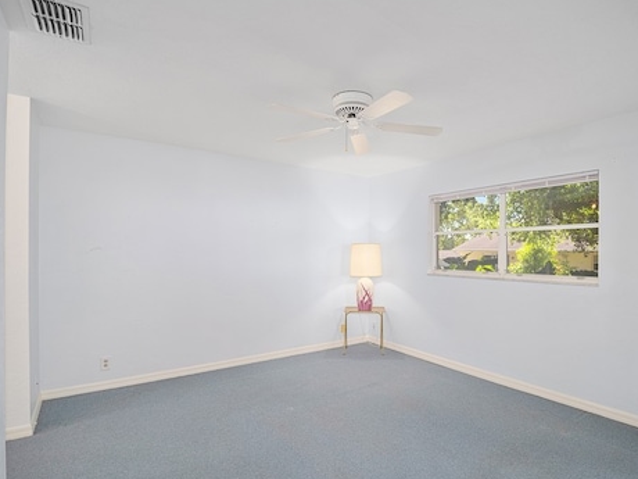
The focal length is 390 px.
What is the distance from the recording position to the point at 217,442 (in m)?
2.73

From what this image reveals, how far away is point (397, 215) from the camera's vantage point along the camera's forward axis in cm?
512

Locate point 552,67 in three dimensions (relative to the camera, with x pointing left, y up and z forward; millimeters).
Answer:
(-1380, 1009, 2212)

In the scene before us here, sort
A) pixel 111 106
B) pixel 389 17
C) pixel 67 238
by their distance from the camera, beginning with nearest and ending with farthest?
pixel 389 17
pixel 111 106
pixel 67 238

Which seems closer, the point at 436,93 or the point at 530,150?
the point at 436,93

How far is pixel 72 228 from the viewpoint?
3.81 m

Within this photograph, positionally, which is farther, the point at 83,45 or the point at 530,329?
the point at 530,329

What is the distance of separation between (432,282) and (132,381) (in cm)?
334

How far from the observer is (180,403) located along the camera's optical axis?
3.46m

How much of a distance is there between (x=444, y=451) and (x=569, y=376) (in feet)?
4.95

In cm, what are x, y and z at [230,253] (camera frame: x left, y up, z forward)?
(97, -17, 458)

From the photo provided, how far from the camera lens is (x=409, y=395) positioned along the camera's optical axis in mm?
3466

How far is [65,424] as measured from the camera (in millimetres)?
3120

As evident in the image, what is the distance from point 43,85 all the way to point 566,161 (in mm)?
3996

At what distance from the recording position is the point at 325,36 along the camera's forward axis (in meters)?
2.03

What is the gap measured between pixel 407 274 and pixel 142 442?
3334 mm

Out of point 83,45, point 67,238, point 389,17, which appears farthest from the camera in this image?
point 67,238

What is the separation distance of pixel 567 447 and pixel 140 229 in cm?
411

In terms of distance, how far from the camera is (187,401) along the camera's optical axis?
3.48 meters

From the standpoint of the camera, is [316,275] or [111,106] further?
[316,275]

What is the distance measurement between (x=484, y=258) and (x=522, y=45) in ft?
8.36

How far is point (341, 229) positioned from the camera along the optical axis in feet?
17.5

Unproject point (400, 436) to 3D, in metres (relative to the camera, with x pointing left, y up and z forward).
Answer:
(-0.59, -1.41, 2.68)
